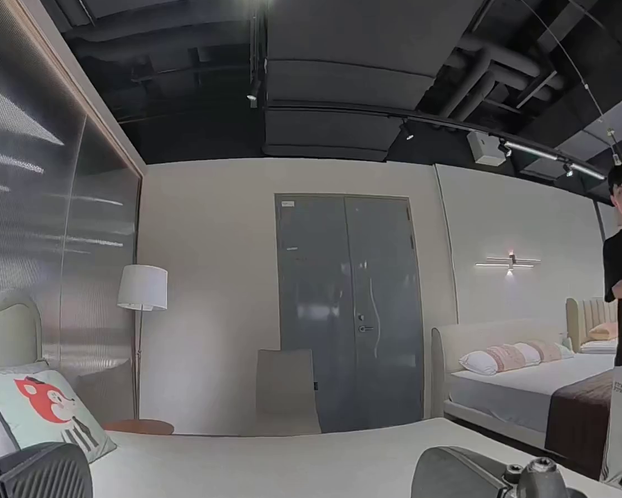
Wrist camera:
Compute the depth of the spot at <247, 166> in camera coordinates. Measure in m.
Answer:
3.18
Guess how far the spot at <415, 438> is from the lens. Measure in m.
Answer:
1.06
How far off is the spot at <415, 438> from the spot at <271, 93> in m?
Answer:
2.48
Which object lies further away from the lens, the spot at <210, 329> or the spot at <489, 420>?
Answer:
spot at <210, 329>
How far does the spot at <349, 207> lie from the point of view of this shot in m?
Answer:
3.24
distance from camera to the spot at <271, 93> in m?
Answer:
2.37
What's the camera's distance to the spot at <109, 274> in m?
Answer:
2.14
